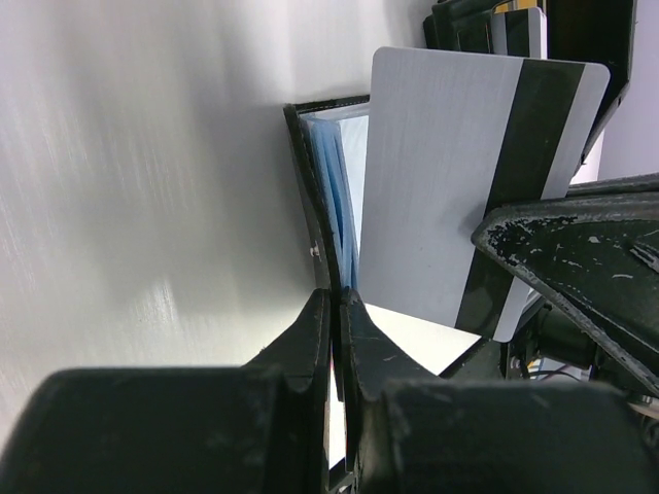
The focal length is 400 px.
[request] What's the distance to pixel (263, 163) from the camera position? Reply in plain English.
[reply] Somewhere near 17.5 cm.
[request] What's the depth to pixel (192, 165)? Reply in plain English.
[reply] Approximately 15.3 cm.
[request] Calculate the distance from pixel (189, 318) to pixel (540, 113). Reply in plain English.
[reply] Approximately 14.2 cm.
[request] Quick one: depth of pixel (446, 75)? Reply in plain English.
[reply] 10.4 cm from the camera.
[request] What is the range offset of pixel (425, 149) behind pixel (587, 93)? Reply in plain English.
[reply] The gap is 2.3 cm.
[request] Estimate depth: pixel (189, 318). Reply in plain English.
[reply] Approximately 16.4 cm.
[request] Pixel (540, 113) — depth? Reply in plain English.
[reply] The depth is 9.8 cm.
